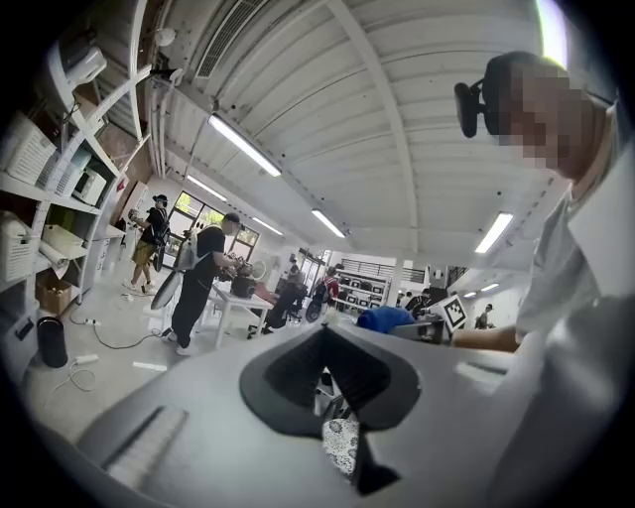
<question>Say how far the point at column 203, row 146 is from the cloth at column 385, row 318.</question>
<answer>3.71 m</answer>
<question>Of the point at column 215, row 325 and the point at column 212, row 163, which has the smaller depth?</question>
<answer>the point at column 215, row 325</answer>
